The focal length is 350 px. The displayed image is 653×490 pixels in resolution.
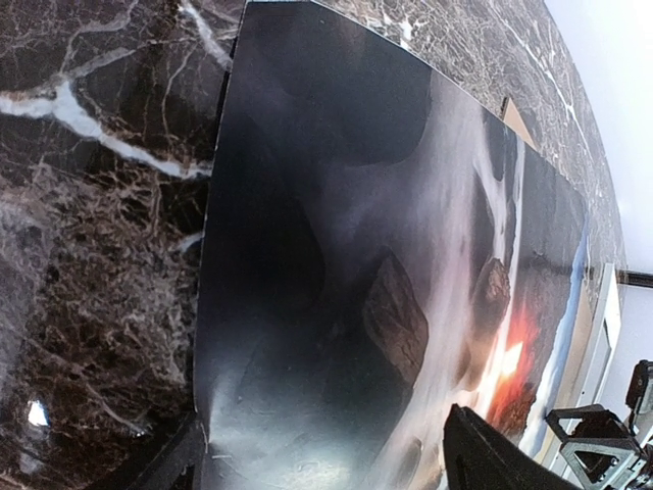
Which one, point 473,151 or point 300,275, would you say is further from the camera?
point 473,151

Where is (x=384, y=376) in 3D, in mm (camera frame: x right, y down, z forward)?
(27, 53, 135)

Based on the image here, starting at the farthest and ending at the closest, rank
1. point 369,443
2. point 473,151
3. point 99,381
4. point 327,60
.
point 473,151 → point 369,443 → point 327,60 → point 99,381

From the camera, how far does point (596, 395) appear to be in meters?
0.52

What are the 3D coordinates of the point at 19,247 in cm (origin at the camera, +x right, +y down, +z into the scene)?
(-7.4, 0.0, 6.5)

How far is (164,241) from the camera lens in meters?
0.09

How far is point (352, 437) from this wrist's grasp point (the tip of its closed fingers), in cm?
4.5

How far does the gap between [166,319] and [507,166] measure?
0.19 m

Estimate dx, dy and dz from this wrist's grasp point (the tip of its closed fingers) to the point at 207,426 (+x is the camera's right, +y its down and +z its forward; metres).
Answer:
(-0.037, 0.002, 0.003)

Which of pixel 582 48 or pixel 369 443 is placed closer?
pixel 369 443

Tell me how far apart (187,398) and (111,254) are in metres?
0.05

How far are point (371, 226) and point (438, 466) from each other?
154 mm

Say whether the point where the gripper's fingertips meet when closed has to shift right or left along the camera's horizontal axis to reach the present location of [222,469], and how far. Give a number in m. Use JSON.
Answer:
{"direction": "left", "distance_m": 0.034}

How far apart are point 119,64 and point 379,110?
9.0 centimetres

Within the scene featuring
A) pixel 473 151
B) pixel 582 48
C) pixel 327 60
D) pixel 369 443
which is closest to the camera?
pixel 327 60

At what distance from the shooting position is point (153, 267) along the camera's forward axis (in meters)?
0.09

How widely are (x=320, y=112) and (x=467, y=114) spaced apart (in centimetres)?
9.1

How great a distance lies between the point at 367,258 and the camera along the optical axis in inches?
4.90

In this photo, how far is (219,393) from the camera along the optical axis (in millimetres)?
97

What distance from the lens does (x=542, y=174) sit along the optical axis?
0.714 ft

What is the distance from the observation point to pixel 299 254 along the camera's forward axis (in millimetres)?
109

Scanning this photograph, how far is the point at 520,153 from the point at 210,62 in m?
0.19

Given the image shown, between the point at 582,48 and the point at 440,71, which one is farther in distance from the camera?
the point at 582,48

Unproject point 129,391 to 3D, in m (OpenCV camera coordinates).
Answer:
(-0.053, 0.041, 0.083)

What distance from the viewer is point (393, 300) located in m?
0.13

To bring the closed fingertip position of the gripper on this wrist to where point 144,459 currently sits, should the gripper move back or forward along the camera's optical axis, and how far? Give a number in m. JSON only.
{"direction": "back", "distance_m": 0.029}

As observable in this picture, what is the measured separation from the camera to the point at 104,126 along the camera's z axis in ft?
0.25
